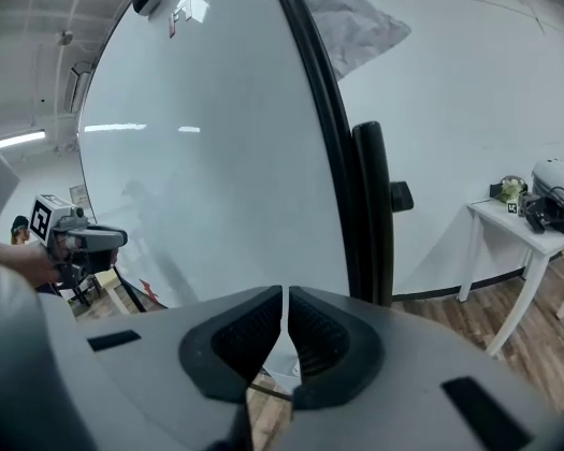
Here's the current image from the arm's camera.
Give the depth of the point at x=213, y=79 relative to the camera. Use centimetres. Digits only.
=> 12.5
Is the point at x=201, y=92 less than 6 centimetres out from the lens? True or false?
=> false
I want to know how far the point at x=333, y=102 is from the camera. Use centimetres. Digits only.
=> 9.8
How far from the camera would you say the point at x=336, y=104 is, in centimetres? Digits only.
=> 9.8
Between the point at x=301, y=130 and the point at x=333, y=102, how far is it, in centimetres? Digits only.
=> 3.4
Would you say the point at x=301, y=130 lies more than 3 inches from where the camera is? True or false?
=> true
